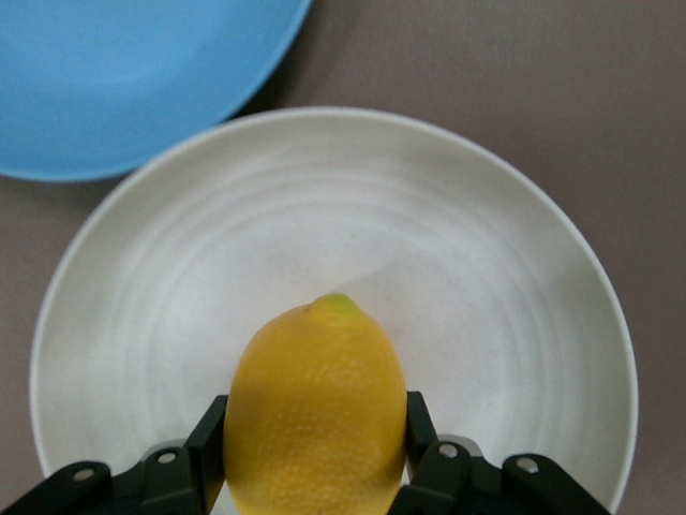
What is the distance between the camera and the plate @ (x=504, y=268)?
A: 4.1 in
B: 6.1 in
B
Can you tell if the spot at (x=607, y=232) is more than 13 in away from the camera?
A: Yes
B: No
B
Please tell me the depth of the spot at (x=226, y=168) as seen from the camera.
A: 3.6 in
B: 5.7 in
B
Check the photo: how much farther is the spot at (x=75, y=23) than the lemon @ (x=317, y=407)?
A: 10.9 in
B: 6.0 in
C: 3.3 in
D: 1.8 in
D
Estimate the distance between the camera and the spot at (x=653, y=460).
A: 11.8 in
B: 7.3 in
B
